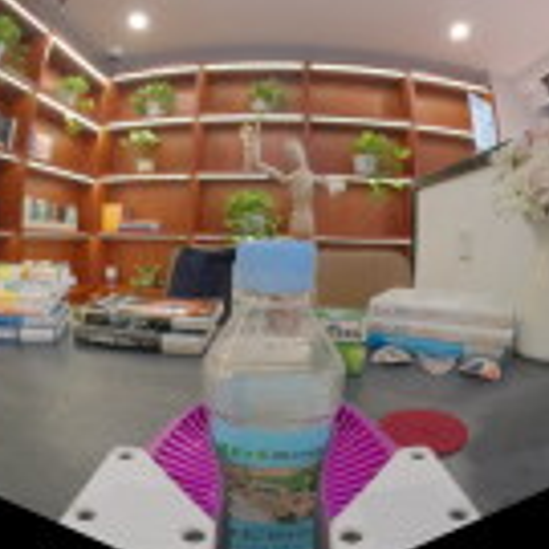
(1) What's the 3D distance the grey table near (x=54, y=412) to the spot at pixel (x=396, y=119)? Write numbers in words. Don't guess: give "unknown" if it isn't shown.
Solution: two hundred sixty-seven centimetres
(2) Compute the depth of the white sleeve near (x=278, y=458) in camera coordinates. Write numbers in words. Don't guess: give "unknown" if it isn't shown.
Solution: unknown
(3) is there a small round red dish here
Solution: yes
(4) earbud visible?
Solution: no
(5) At what distance from the camera does the spot at pixel (x=140, y=115) appear? Write numbers in words.
Solution: two hundred forty-two centimetres
